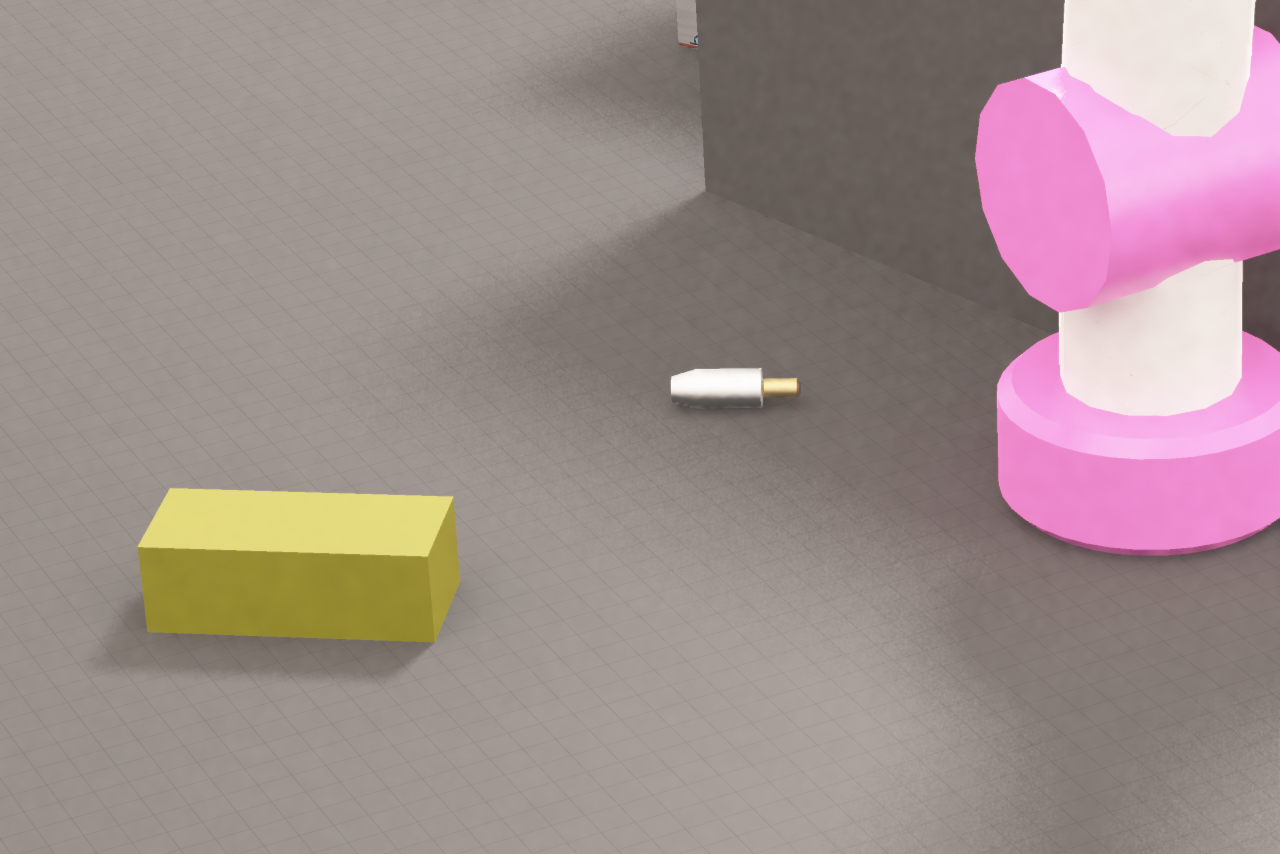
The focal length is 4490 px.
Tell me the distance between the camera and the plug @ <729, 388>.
The depth of the plug @ <729, 388> is 128.1 centimeters.
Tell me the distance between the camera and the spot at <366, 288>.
The depth of the spot at <366, 288> is 137.5 centimeters.
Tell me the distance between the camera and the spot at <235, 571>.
The depth of the spot at <235, 571> is 117.5 centimeters.
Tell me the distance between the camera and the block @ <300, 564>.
The depth of the block @ <300, 564> is 117.1 centimeters.
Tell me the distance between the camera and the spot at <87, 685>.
The depth of the spot at <87, 685> is 116.5 centimeters.
